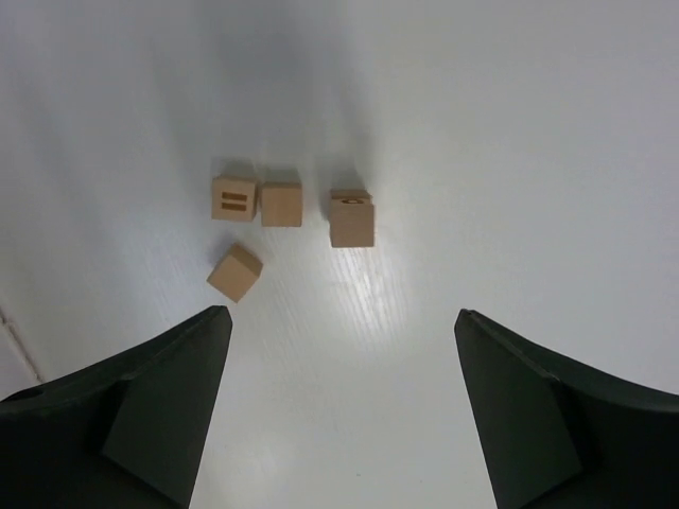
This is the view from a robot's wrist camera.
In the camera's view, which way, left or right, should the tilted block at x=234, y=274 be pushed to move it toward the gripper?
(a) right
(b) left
a
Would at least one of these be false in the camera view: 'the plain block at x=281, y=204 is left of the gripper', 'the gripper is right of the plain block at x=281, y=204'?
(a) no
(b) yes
a
